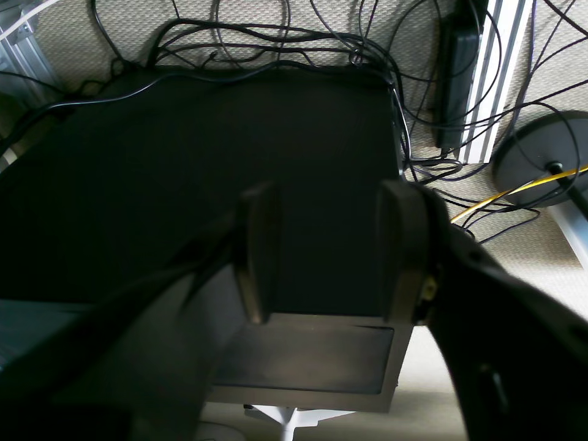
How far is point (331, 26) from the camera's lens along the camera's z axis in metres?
0.543

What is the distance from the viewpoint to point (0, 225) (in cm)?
33.3

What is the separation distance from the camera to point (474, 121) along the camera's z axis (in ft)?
1.863

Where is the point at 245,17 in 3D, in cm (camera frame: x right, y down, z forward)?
(-7.7, -33.1, 56.0)

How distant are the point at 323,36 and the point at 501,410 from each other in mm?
602

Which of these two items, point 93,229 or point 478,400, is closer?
point 478,400

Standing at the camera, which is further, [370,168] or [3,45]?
[3,45]

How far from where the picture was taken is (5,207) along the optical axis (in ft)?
1.157

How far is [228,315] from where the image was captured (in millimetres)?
95

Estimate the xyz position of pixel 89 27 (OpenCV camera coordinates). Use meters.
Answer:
(-0.342, -0.327, 0.613)

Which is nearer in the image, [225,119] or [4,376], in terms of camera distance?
[4,376]

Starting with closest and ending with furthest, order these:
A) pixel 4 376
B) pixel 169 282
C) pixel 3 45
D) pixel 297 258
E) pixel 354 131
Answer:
1. pixel 4 376
2. pixel 169 282
3. pixel 297 258
4. pixel 354 131
5. pixel 3 45

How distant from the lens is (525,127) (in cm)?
61.0

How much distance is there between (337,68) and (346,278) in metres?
0.446

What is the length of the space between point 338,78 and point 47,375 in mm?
570

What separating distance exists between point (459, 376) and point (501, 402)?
0.053ft

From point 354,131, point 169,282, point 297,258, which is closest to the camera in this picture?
point 169,282

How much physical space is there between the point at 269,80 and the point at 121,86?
23.8 cm

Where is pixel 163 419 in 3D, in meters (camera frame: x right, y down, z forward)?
(-0.026, 0.040, 0.070)

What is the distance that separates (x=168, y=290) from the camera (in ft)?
0.238

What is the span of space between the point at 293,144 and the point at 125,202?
0.599ft

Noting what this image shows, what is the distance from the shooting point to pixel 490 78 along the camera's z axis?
522 mm

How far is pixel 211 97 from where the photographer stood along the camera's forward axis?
517mm
